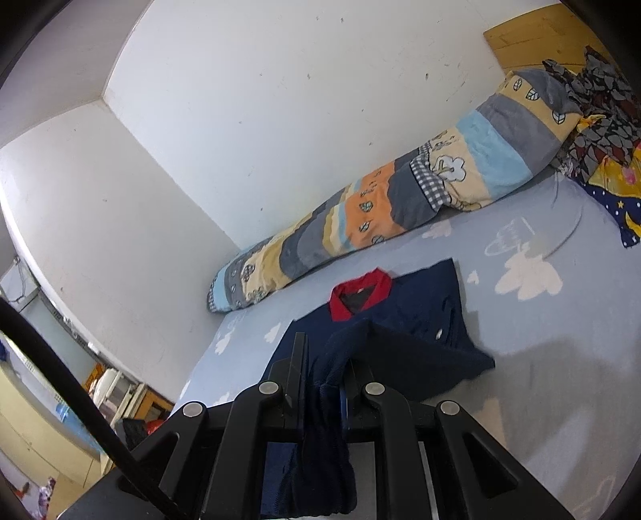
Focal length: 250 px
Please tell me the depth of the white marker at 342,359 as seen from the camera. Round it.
This image doesn't seem to have a white marker in it.

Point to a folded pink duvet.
I don't see the folded pink duvet anywhere in the frame.

